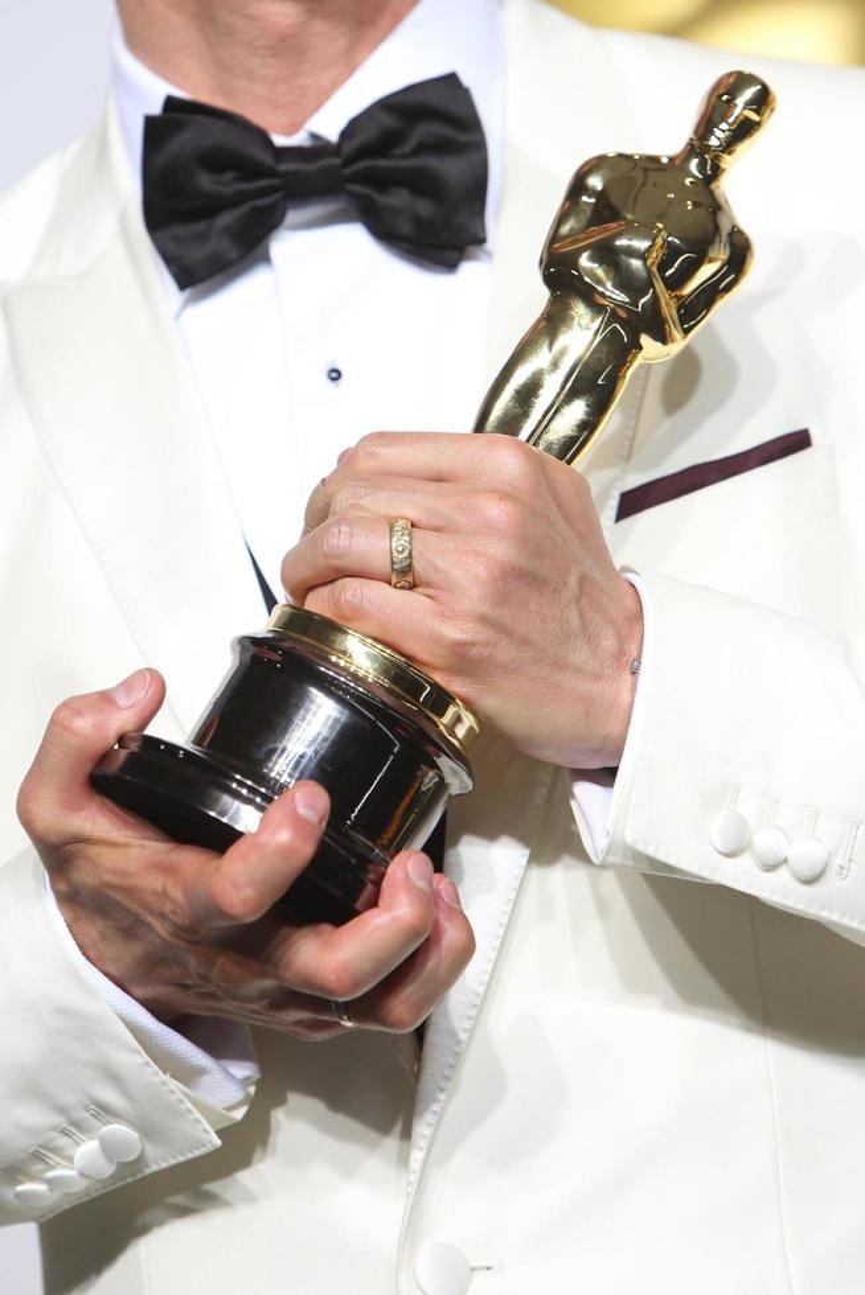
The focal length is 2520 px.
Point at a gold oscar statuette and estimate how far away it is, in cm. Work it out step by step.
Position in the image: (542, 395)
Endpoints: (225, 845), (761, 85)
Size in the image = sqrt((761 - 225)^2 + (845 - 85)^2) = 930 px
True size: about 32.0 cm
Distance from the camera = focal length * true size / size in the image = 2520 * 32.0 / 930 = 86.7 cm
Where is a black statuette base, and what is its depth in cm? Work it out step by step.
Position in the image: (286, 749)
Endpoints: (109, 752), (466, 789)
Size in the image = sqrt((466 - 109)^2 + (789 - 752)^2) = 359 px
True size: about 12.1 cm
Distance from the camera = focal length * true size / size in the image = 2520 * 12.1 / 359 = 84.9 cm
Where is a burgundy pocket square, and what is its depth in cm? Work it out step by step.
Position in the image: (709, 473)
Endpoints: (617, 509), (810, 436)
Size in the image = sqrt((810 - 617)^2 + (509 - 436)^2) = 206 px
True size: about 8.3 cm
Distance from the camera = focal length * true size / size in the image = 2520 * 8.3 / 206 = 101.5 cm
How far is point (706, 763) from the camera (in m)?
0.891
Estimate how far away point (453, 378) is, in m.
1.082
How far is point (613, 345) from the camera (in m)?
0.930
